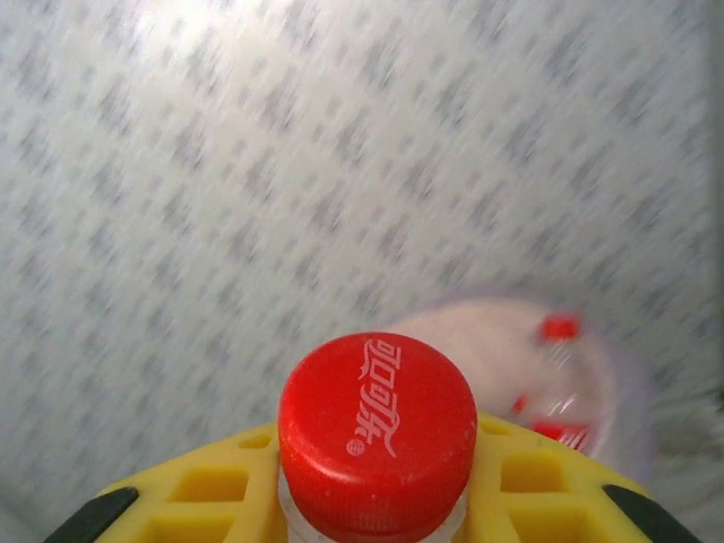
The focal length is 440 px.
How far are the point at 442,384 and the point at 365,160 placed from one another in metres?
0.447

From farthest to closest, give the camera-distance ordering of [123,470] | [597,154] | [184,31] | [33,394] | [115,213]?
[123,470]
[33,394]
[115,213]
[597,154]
[184,31]

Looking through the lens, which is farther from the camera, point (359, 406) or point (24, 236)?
point (24, 236)

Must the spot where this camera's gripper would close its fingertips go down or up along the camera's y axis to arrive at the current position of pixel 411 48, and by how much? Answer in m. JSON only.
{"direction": "up", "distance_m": 0.260}

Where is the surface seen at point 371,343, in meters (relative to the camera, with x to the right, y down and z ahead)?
(0.001, 0.013, 0.079)

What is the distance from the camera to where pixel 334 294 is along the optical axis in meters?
0.580

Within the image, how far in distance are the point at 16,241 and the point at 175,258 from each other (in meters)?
0.211

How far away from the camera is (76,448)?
75.2 centimetres

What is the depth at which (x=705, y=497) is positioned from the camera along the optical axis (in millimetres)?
502

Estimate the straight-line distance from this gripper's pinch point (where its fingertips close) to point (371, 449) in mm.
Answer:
34

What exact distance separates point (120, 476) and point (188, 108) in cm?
66.9

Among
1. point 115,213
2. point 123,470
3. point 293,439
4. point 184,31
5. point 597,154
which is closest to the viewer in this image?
point 293,439

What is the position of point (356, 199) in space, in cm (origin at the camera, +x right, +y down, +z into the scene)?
(-0.8, -8.5, 51.7)

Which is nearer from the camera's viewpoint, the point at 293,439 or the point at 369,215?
the point at 293,439

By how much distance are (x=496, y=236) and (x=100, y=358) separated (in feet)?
1.938

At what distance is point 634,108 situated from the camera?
17.85 inches

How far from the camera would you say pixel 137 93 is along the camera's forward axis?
0.475m

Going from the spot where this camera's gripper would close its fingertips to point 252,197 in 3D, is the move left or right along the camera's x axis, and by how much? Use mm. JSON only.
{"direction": "left", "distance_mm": 132}

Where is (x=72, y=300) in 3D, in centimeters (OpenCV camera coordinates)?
(-40.2, 3.9, 60.6)

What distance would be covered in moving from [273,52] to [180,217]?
0.225 meters

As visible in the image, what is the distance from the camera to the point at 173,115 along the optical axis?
0.484m

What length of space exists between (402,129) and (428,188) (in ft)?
0.239

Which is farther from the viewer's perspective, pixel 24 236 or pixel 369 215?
pixel 24 236

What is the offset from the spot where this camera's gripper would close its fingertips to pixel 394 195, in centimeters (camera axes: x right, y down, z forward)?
(3.4, -12.4, 41.9)

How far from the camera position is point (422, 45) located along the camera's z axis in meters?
0.438

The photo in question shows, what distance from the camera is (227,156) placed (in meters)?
0.502

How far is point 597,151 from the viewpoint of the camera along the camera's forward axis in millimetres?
476
